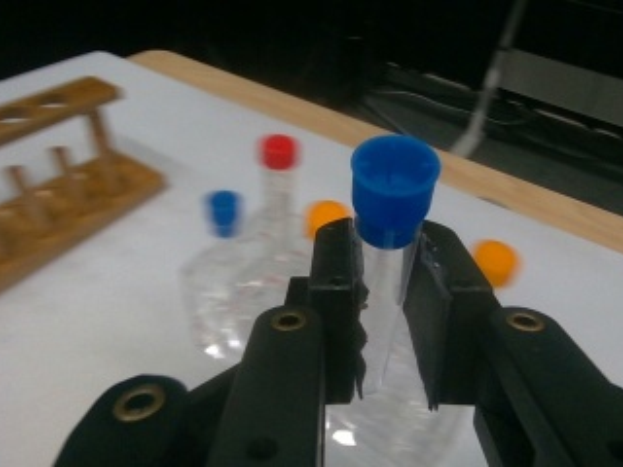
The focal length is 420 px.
If a robot wrongly reported which side of the blue-capped tube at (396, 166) the red cap at (279, 144) is on, what did it report, left or right? -> Right.
For an observer way out past the red cap at (279, 144) and the blue-capped tube, facing the camera, which would be the background object, the blue-capped tube or the red cap at (279, 144)? -> The blue-capped tube.
If the photo were cut vertically halfway between the blue-capped tube and the red cap at (279, 144), would the red cap at (279, 144) be on the left or right piece? -> Left.
To bring the camera into contact with one of the blue-capped tube or the red cap at (279, 144), which needs more travel? -> The red cap.
